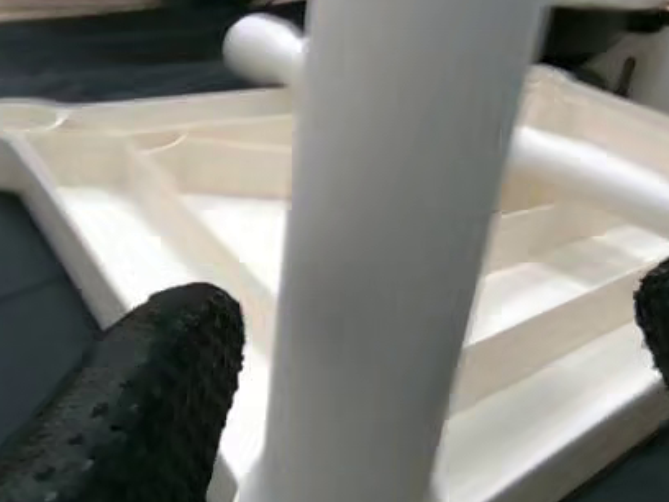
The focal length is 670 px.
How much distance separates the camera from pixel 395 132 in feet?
0.317

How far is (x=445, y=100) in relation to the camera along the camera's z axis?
95mm

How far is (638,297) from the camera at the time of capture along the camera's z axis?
9.8cm

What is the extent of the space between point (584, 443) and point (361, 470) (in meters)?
0.131

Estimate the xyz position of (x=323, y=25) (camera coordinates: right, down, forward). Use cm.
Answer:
(-0.2, -3.3, 9.8)

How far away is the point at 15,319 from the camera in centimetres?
28.6

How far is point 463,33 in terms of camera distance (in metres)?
0.092

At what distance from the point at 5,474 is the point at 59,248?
0.903ft

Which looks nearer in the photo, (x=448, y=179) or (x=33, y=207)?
(x=448, y=179)

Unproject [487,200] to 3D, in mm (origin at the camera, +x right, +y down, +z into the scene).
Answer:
(25, -8, 107)

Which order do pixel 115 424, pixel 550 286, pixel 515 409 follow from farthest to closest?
1. pixel 550 286
2. pixel 515 409
3. pixel 115 424

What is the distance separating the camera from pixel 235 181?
0.377 m

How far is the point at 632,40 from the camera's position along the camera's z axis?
31.51 inches

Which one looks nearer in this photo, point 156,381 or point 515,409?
point 156,381

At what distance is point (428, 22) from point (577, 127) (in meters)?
0.520

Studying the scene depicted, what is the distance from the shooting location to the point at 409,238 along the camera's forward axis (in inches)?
4.06

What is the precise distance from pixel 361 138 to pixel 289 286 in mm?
31

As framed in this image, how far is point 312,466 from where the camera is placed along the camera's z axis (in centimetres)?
12.6

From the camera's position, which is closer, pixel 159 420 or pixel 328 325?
pixel 159 420

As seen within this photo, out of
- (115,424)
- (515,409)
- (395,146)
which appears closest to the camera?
(115,424)

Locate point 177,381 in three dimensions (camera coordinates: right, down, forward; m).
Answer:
(-0.017, 0.014, 0.076)
